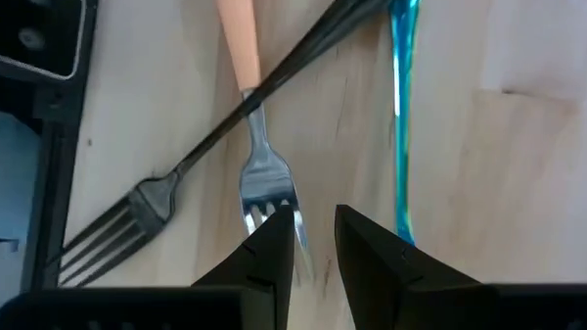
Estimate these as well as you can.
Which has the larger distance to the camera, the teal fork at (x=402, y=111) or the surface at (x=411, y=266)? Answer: Looks like the teal fork at (x=402, y=111).
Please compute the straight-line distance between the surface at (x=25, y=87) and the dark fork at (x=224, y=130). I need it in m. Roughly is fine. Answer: Straight line: 0.10 meters.
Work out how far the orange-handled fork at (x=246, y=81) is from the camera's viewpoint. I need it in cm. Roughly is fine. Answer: I'd say 15 centimeters.
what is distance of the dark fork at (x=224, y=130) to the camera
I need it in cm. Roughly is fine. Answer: Depth: 15 centimeters.
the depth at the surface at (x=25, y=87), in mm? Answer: Looks like 151 millimeters.
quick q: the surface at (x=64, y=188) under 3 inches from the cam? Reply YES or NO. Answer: NO
